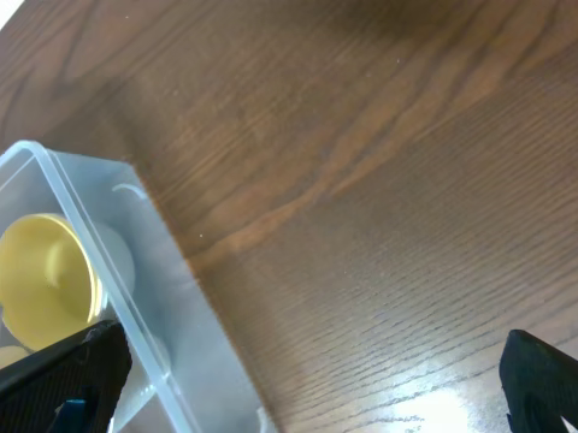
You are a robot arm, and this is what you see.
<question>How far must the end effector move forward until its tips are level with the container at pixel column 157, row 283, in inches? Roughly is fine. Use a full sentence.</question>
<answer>The axial distance from the jaws to the container at pixel column 157, row 283 is 9 inches.</answer>
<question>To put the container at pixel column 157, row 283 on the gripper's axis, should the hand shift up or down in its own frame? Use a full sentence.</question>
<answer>In the end effector's frame, the vertical direction toward the container at pixel column 157, row 283 is down.</answer>
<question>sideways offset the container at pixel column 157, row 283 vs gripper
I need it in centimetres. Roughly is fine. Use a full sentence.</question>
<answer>The lateral shift required before the jaws line up with the container at pixel column 157, row 283 is 14 centimetres to the left.</answer>
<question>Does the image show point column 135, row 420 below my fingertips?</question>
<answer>Yes.</answer>
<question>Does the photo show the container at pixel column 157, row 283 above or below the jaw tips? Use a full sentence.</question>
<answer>In the photo, the container at pixel column 157, row 283 is above the jaw tips.</answer>
